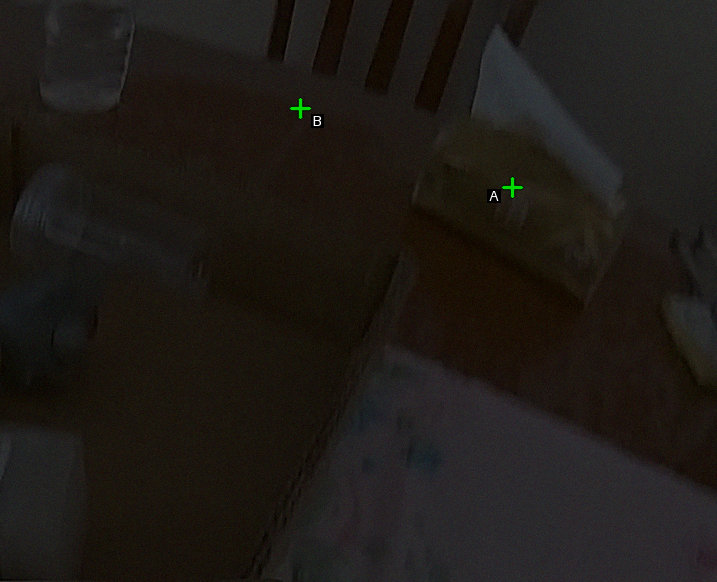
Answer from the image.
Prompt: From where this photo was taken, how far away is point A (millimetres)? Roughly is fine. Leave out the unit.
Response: 511

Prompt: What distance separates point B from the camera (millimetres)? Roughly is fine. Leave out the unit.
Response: 623

